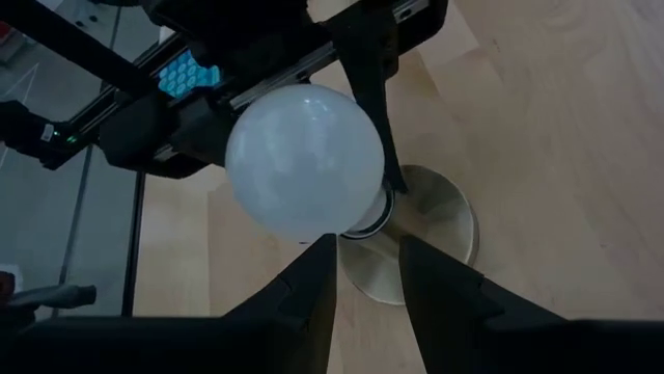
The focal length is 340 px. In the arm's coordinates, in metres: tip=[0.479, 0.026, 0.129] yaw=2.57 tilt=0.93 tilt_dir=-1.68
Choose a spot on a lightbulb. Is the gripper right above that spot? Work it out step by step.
Lightbulb: pixel (305, 160)
Spot straight below the gripper: (457, 295)
Offset right in the picture: about -0.011 m
Offset up in the picture: about 0.025 m
Picture right, in the arm's axes = (cos(yaw), sin(yaw)) = (cos(2.57), sin(2.57)) = (-0.841, 0.541)
Picture up, in the arm's axes = (-sin(yaw), cos(yaw)) = (-0.541, -0.841)
Move = offset right * picture right + offset up * picture up = -0.011 * (-0.841, 0.541) + 0.025 * (-0.541, -0.841) = (-0.004, -0.027) m
Goal = tip + move = (0.479, 0.026) + (-0.004, -0.027) = (0.475, -0.001) m
Distance to move = sqrt((-0.004)^2 + (-0.027)^2) = 0.027 m
Lined up (within 0.02 m)? 0.027 >= 0.02, so no
